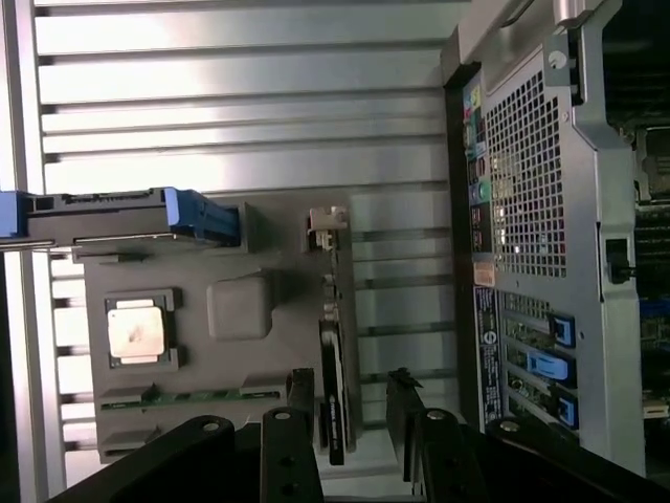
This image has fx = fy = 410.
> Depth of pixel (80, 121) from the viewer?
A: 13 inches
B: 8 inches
A
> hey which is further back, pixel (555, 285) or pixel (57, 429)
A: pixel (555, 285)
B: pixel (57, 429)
B
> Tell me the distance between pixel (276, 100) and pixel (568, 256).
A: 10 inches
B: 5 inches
A
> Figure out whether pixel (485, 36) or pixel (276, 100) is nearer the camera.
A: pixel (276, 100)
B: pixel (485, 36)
B
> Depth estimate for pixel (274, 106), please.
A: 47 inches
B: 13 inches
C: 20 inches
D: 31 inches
B
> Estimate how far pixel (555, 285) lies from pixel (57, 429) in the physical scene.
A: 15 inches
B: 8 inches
A
